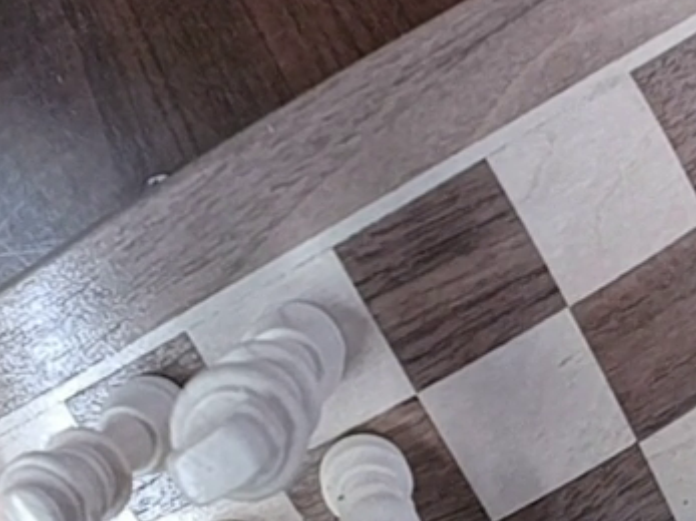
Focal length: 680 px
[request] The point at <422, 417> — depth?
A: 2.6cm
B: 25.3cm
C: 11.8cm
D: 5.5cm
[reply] C
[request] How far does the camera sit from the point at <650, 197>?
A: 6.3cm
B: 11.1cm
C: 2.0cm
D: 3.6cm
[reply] B
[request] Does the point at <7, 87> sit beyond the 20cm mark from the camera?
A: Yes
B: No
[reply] B
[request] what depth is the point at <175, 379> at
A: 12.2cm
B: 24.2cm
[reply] A
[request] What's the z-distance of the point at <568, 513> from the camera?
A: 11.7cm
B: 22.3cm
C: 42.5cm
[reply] A
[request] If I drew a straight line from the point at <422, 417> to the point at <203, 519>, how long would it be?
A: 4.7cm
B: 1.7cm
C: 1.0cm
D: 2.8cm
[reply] A
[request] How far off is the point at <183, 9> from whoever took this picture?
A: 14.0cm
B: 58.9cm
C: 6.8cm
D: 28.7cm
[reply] A
